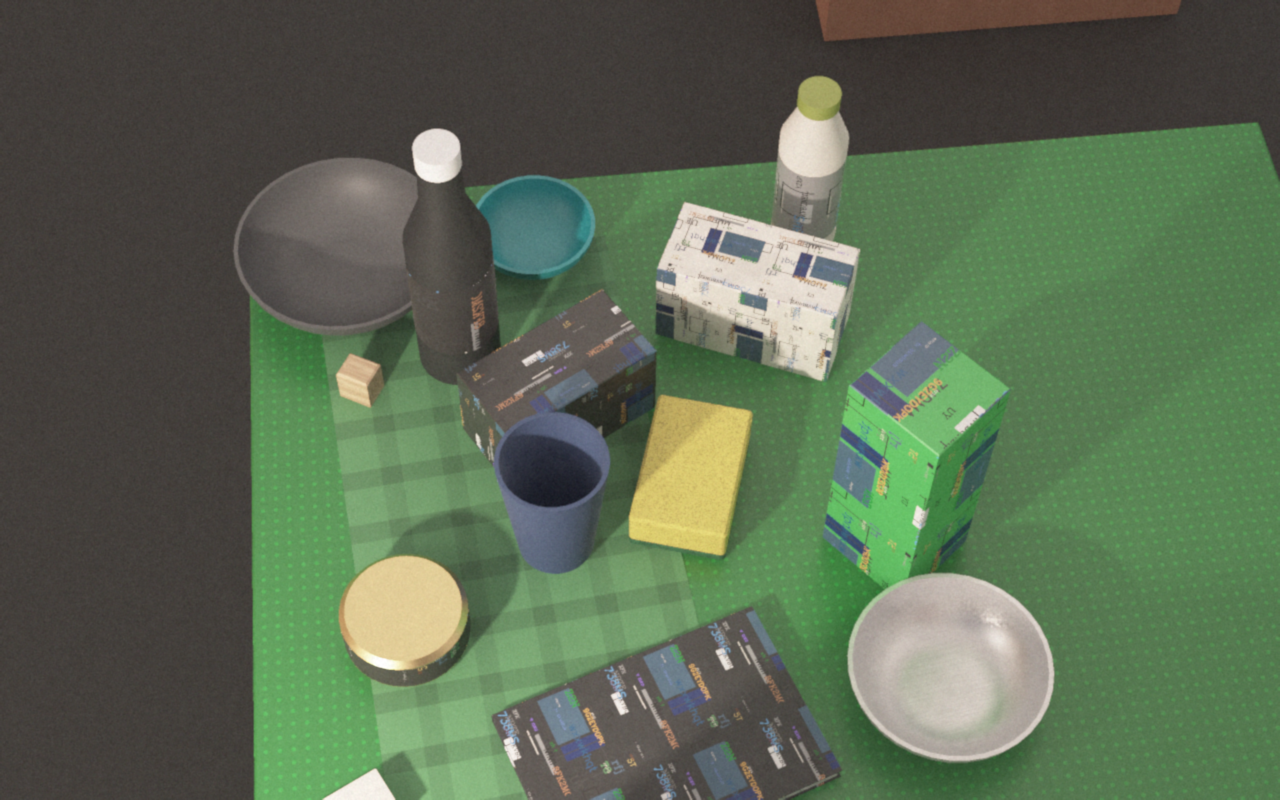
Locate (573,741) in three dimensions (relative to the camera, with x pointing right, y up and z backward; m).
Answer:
(-0.043, -0.220, -1.302)

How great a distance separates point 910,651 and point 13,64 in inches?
64.74

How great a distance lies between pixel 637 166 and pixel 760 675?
122.4 centimetres

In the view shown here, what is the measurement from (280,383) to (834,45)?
4.238ft

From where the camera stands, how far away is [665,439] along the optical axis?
1398mm

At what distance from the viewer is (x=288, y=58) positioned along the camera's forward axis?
2.55 metres

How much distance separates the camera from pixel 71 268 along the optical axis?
2367mm

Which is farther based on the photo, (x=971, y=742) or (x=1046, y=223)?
(x=1046, y=223)

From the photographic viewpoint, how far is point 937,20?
2556mm

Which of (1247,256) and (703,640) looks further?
(1247,256)

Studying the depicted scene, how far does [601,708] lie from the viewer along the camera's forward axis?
1.31 m

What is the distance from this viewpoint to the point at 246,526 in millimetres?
2182

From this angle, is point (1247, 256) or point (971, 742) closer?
point (971, 742)

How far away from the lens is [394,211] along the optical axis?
5.018 feet

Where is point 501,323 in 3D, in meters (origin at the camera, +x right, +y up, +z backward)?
(-0.102, 0.057, -1.492)

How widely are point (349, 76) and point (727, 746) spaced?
1445mm

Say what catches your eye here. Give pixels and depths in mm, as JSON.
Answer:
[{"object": "box", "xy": [562, 374], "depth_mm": 1380}, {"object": "bottle", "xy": [811, 162], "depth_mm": 1438}]

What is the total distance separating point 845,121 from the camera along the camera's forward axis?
2.50 meters
